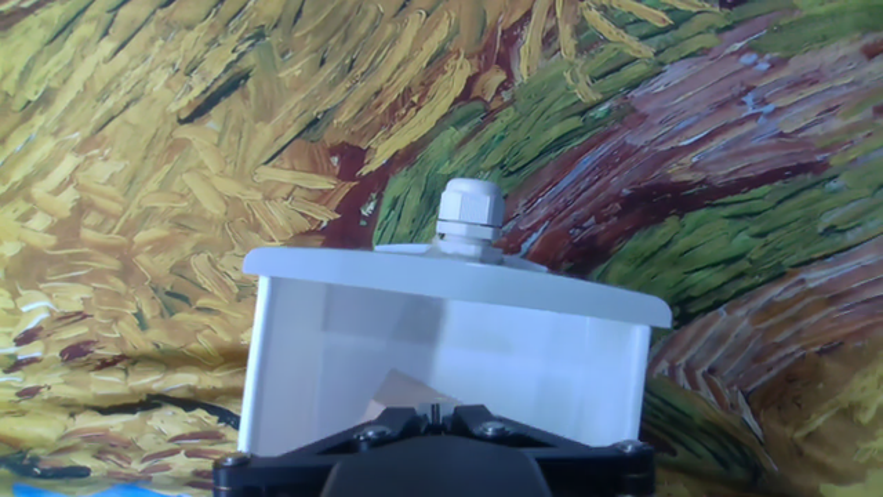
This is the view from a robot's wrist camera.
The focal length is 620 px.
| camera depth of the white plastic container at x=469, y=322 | 321 millimeters |
